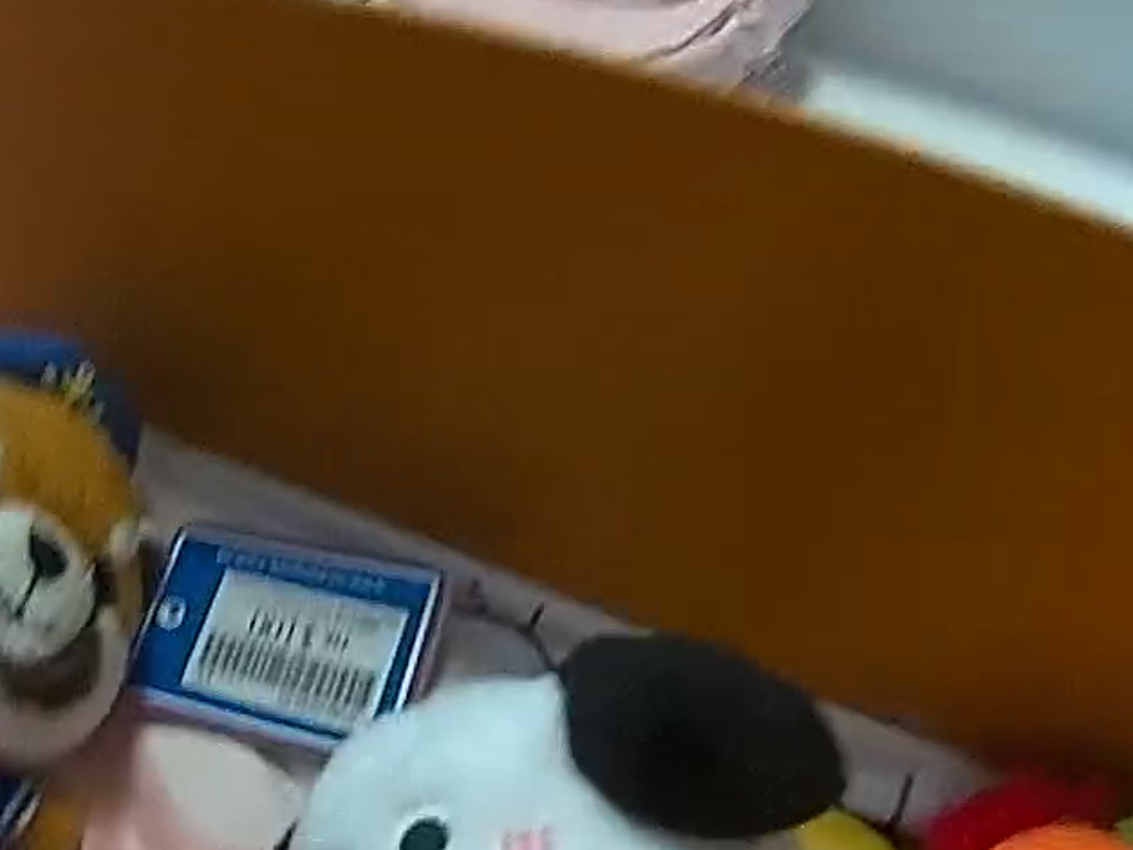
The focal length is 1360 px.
<question>Hooking the brown plush and towing it rightward across the picture would take it which way, toward the centre or away from the centre? Format: JSON</question>
<answer>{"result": "toward the centre"}</answer>
<question>Which side of the brown plush, left or right as the camera sees it, would you poke so that it slides farther from the blue price tag located at column 295, row 633? Format: JSON</question>
<answer>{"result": "right"}</answer>
<question>Scanned at equal distance, which of the black beret or the orange box located at column 665, row 362 would fill more pixels of a time-of-flight sensor's image? Format: JSON</question>
<answer>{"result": "the orange box"}</answer>
<question>Suppose a straight sweep across the picture passes the blue price tag located at column 295, row 633 and then the black beret. Does it end on the left or right side? Format: JSON</question>
<answer>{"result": "right"}</answer>
<question>A case fits the black beret snugly. Would there be room to spare if the orange box located at column 665, row 362 were put in it instead? Format: JSON</question>
<answer>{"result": "no"}</answer>
